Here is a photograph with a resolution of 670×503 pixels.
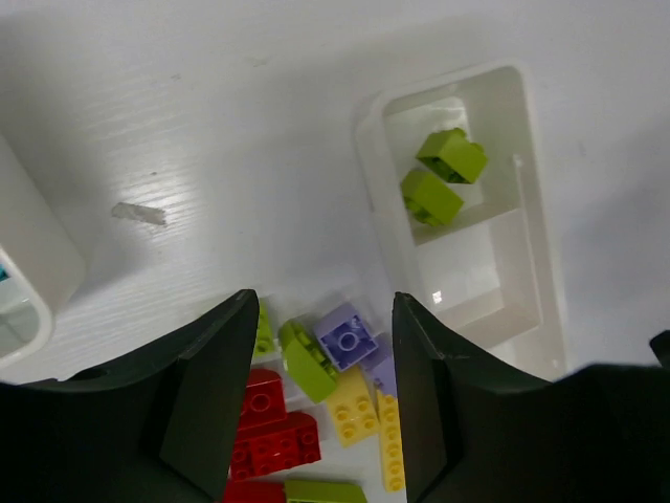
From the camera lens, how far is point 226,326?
0.112 meters

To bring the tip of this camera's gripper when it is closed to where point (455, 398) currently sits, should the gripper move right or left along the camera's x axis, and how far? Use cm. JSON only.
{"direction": "right", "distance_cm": 2.4}

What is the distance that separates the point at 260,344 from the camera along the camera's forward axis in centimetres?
26.2

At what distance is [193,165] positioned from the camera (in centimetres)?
24.8

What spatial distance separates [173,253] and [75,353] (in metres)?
0.087

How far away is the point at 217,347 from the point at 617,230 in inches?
14.03

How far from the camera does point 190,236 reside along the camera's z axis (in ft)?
0.840

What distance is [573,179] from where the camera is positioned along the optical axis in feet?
1.042

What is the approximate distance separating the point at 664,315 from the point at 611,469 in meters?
0.445

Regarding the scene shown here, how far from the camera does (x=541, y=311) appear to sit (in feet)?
0.917

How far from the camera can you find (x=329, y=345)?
0.274 m

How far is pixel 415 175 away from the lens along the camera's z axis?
260 millimetres

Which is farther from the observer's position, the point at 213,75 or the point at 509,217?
the point at 509,217

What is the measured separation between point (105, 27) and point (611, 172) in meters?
0.367

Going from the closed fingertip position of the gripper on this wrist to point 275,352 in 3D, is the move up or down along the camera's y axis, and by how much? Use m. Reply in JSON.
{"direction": "down", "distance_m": 0.051}

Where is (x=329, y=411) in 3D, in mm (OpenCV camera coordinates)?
(-4, 109, 287)

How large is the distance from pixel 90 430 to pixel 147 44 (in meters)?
0.235

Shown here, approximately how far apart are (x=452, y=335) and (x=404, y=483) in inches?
11.01

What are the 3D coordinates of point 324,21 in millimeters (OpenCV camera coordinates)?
(-7, -142, 249)

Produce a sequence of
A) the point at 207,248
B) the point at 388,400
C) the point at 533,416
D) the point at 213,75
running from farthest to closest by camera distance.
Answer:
the point at 388,400 → the point at 207,248 → the point at 213,75 → the point at 533,416

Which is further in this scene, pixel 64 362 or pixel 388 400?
pixel 388 400

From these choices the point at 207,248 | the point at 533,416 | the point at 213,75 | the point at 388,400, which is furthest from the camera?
the point at 388,400

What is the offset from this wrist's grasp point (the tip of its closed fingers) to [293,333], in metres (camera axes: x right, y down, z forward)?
(-0.020, 0.033, 0.114)

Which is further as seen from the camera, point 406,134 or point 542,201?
point 406,134

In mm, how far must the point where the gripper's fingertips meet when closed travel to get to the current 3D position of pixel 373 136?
102

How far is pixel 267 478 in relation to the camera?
0.304 meters

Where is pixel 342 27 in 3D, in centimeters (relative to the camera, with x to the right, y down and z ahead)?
(0.5, -14.1, 25.2)
